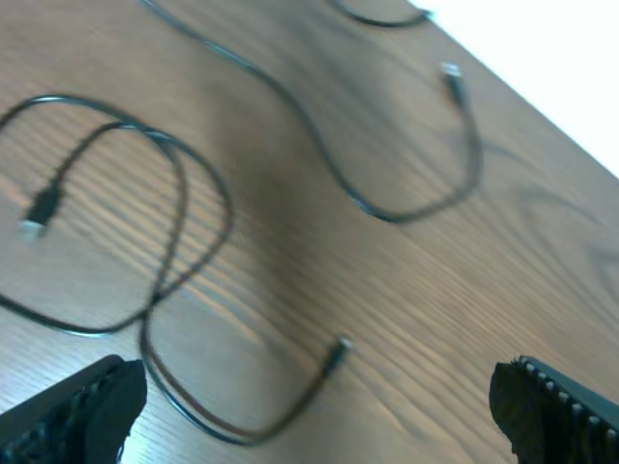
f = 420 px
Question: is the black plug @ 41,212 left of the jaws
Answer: yes

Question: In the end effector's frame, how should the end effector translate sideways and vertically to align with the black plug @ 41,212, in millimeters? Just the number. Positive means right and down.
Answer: (-191, 40)

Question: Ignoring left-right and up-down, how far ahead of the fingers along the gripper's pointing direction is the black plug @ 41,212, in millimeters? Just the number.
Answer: 190

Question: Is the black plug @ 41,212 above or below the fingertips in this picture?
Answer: above

